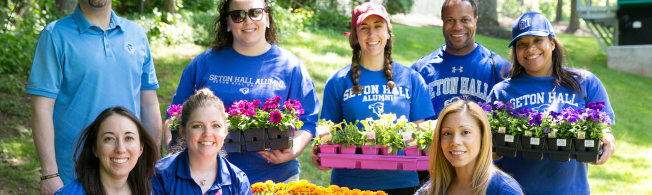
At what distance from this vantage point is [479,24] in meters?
19.7

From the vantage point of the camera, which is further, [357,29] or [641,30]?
[641,30]

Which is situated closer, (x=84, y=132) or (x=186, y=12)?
(x=84, y=132)

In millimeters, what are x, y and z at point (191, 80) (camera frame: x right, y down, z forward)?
(-948, -117, 3766)

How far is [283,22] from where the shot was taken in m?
12.8

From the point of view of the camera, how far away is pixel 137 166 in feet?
9.44

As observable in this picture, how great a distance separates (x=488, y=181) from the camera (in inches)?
111

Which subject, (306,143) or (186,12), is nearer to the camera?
(306,143)

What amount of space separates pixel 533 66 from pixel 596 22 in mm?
15248

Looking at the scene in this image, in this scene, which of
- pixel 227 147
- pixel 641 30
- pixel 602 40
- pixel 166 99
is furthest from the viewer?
pixel 602 40

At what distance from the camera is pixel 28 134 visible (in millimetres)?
7816

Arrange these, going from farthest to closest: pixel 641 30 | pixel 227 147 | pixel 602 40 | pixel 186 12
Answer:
1. pixel 602 40
2. pixel 641 30
3. pixel 186 12
4. pixel 227 147

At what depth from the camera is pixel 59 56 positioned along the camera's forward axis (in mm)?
3332

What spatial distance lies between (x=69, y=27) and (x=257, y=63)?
1.23 metres

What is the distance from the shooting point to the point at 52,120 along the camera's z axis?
3.35m

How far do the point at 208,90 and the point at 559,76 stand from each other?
7.70 ft

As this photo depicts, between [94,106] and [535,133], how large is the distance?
281cm

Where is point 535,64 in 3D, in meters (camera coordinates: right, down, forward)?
(1.44, -0.23, 3.66)

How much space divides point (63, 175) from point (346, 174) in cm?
188

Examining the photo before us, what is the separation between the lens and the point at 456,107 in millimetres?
2898

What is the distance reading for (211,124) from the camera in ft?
10.1

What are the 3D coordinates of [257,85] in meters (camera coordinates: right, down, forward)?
(-0.46, -0.08, 3.62)

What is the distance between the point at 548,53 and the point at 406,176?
4.26 ft
